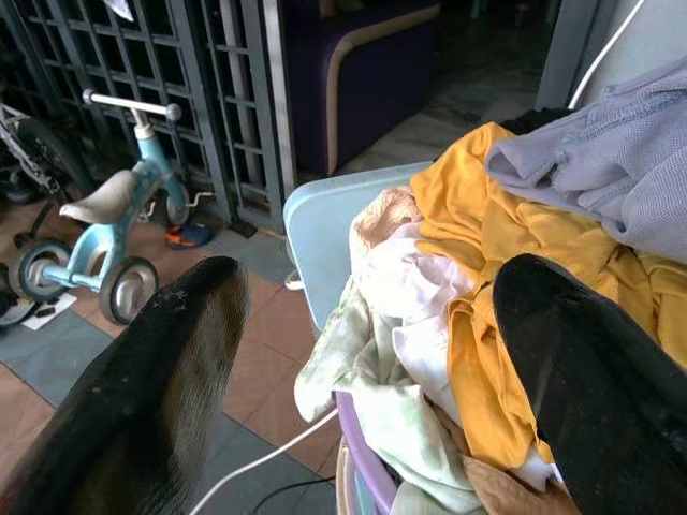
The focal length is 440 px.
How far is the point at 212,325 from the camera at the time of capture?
0.078 meters

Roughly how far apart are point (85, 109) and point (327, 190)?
1.397 metres

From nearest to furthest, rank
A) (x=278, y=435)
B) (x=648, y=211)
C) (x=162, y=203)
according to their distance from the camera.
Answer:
(x=648, y=211) < (x=278, y=435) < (x=162, y=203)

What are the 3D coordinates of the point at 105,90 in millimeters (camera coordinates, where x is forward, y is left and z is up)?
(1324, 748, 510)

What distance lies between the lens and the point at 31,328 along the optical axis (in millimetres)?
1076

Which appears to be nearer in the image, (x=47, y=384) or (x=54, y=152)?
(x=47, y=384)

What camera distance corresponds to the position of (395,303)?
31.5 cm

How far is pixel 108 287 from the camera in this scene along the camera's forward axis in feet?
3.257

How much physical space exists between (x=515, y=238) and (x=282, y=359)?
0.810 meters

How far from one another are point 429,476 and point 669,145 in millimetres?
216

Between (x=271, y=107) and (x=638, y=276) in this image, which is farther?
(x=271, y=107)

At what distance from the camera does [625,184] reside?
226mm

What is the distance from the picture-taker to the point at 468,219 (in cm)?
35.4

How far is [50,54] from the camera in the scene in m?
1.382

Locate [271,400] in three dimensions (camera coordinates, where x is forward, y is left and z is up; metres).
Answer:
(0.945, 0.170, -0.316)

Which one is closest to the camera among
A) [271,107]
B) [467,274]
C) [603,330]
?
[603,330]

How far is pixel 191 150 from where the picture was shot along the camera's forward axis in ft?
4.280

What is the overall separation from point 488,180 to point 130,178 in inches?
40.35

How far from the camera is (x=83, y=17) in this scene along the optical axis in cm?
117.3

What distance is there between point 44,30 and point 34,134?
0.391 m

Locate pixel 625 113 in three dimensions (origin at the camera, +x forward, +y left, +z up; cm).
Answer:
(23.9, -15.3, 7.9)

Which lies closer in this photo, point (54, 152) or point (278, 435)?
point (278, 435)

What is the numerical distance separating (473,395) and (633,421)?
20.7cm
